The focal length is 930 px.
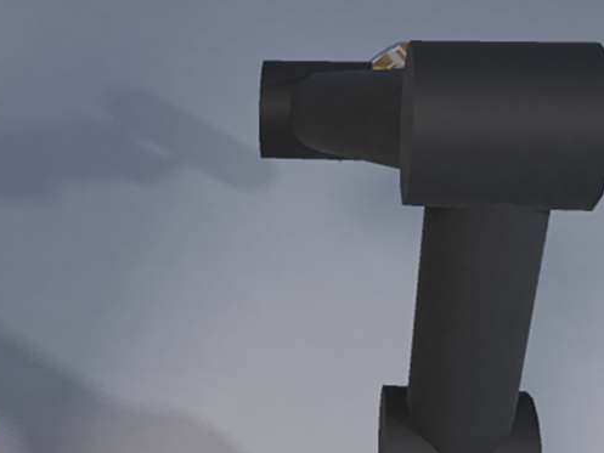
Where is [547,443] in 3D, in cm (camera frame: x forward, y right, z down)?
(81.2, 21.0, 18.6)

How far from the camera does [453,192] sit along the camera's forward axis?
409mm

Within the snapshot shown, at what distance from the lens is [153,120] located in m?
1.456

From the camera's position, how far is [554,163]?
15.56 inches

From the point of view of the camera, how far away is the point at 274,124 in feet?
2.231

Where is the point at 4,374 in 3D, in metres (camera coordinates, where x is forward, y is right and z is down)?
(0.878, -0.287, 0.143)

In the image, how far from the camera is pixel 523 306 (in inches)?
17.95

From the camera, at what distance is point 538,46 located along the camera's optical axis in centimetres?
41.2

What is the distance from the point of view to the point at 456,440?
1.625 ft

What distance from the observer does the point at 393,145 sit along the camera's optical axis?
1.588 feet

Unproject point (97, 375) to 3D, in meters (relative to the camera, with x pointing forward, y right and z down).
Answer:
(0.880, -0.196, 0.144)

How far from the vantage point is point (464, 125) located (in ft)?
1.286
